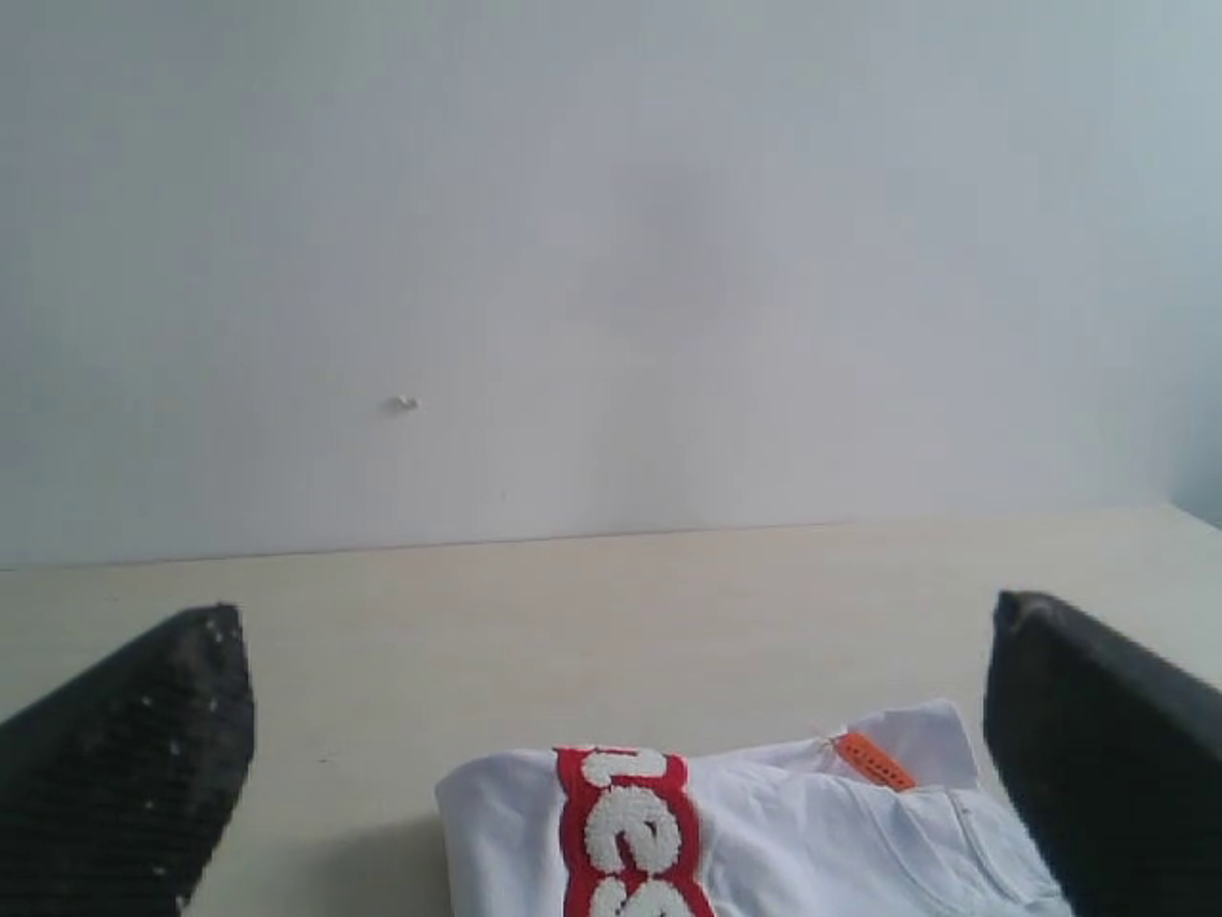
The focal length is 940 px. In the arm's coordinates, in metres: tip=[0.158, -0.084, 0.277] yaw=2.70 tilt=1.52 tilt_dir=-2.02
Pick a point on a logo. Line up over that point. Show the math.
Logo: at (631, 822)
Spot straight below the gripper: below the picture
Offset right in the picture ≈ 0.056 m
Offset up in the picture ≈ 0.232 m
Picture right, in the arm's axes = (cos(yaw), sin(yaw)) = (cos(2.70), sin(2.70)) = (-0.904, 0.427)
Picture up, in the arm's axes = (-sin(yaw), cos(yaw)) = (-0.427, -0.904)
Move = offset right × picture right + offset up × picture up = 0.056 × (-0.904, 0.427) + 0.232 × (-0.427, -0.904) = (-0.150, -0.186) m
Goal = tip + move = (0.158, -0.084) + (-0.150, -0.186) = (0.008, -0.270) m
Distance to move = √((-0.150)² + (-0.186)²) = 0.239 m
Lined up already (within 0.02 m)? 0.239 ≥ 0.02, so no
